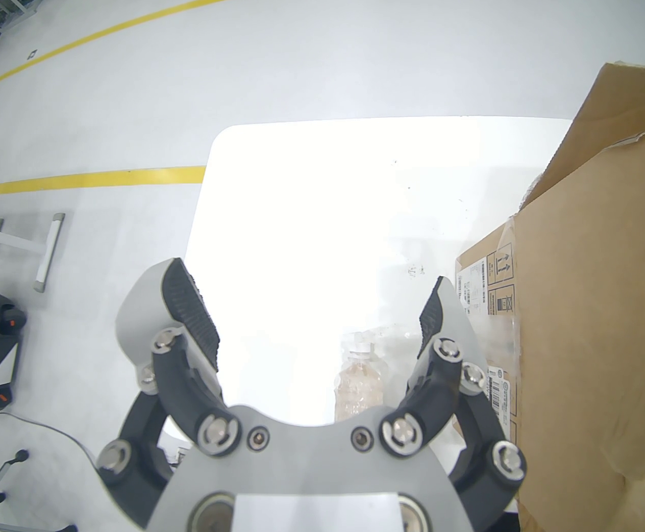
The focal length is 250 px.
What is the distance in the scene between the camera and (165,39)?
5.242ft

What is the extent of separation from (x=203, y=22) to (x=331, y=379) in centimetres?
239.1

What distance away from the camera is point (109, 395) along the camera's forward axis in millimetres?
1053

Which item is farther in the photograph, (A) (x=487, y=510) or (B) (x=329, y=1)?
(B) (x=329, y=1)

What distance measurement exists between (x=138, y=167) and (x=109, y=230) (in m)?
0.394

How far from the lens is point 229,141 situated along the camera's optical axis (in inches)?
19.67

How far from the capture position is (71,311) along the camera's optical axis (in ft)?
3.894

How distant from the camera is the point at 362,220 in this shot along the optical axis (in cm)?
41.3

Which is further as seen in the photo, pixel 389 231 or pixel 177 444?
pixel 177 444

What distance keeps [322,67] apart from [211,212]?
1.326 metres

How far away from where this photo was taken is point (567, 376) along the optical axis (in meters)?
0.142

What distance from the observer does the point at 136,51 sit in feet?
5.310

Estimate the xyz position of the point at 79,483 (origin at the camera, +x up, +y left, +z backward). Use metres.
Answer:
(-1.024, 1.140, -0.959)

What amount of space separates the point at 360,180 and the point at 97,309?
147.8 cm

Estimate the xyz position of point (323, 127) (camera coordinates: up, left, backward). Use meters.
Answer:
(0.273, -0.003, -0.478)

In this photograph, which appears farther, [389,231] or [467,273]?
[389,231]

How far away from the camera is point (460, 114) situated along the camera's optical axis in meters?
1.121

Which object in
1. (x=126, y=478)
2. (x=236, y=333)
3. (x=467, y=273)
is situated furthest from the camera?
(x=236, y=333)

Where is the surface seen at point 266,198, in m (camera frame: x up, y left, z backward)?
(0.124, 0.104, -0.449)

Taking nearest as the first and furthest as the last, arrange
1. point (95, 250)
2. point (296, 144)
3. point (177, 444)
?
point (296, 144) → point (177, 444) → point (95, 250)

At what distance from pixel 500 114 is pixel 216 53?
5.518 feet

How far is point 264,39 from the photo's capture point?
1431mm

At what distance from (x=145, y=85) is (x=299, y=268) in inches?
78.31
